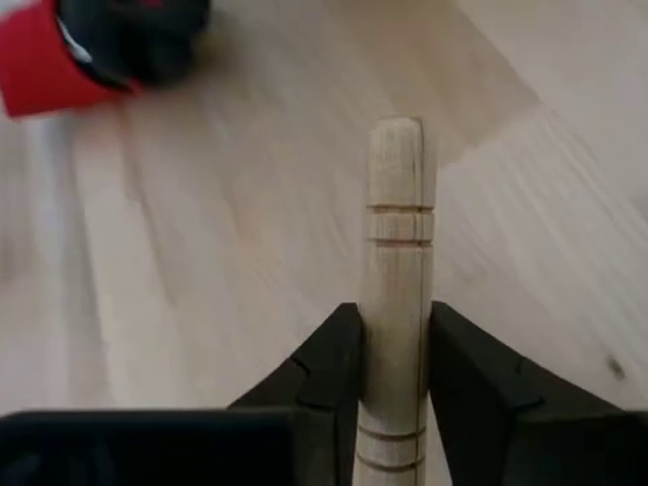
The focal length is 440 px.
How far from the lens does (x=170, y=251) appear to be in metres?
0.235

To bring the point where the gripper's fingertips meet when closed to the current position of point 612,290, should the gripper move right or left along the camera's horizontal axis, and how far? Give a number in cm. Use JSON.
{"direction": "right", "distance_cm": 7.8}

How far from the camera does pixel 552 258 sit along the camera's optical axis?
14.9cm

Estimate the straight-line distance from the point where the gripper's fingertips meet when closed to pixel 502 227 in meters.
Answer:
0.077

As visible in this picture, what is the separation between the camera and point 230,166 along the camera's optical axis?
0.234 metres

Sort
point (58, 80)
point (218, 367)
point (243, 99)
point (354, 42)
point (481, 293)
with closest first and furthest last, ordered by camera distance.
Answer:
point (481, 293) < point (218, 367) < point (354, 42) < point (243, 99) < point (58, 80)

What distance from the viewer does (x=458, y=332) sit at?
0.085m

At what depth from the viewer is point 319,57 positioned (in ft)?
0.749

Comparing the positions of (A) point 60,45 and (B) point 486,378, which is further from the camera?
(A) point 60,45

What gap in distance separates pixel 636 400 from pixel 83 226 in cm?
29.0

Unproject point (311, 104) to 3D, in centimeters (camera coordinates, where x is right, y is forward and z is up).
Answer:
(-0.6, 22.1, 6.9)

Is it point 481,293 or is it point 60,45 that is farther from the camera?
point 60,45

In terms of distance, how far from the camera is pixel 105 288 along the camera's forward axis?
249 mm

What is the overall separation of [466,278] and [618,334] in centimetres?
5.1

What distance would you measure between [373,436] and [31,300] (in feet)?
0.851

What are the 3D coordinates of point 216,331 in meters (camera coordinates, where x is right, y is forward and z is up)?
(-0.050, 0.206, -0.041)

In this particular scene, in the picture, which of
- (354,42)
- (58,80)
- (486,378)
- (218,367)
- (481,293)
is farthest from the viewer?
(58,80)

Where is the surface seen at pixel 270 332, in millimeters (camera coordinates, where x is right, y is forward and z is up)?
(-23, 192, -39)

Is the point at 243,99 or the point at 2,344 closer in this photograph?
the point at 243,99

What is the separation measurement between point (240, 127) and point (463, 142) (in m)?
0.121

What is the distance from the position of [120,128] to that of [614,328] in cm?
28.9

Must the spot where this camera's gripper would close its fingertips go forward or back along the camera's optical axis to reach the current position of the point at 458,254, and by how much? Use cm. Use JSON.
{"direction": "forward", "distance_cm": 5.6}

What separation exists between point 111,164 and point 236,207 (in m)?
0.111

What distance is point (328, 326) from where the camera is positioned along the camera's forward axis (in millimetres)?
90

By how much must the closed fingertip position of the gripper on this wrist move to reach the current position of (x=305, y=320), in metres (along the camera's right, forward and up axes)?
(-0.023, 0.078, -0.014)

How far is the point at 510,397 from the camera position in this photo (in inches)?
2.36

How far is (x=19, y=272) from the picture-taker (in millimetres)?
290
